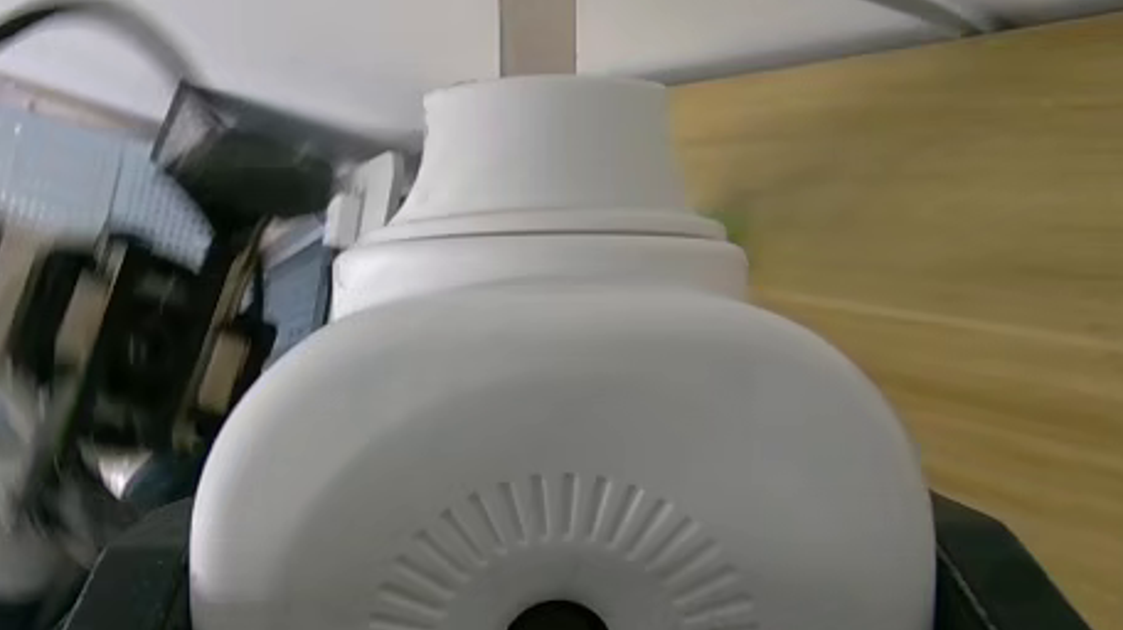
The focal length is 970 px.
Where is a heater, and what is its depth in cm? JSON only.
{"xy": [557, 628], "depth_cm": 7.4}
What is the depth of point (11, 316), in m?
0.231
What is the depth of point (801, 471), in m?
0.070
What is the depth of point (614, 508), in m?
0.070
